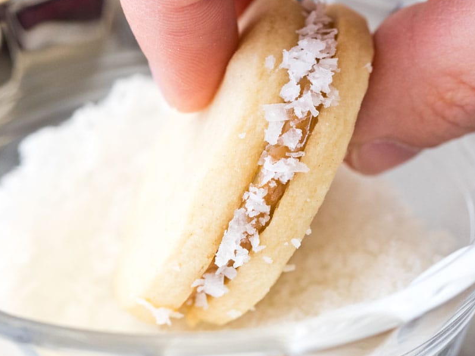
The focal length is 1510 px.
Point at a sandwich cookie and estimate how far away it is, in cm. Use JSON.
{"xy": [247, 164], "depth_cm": 20.8}
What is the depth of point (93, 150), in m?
0.263
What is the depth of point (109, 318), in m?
0.231
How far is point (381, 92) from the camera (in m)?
0.223
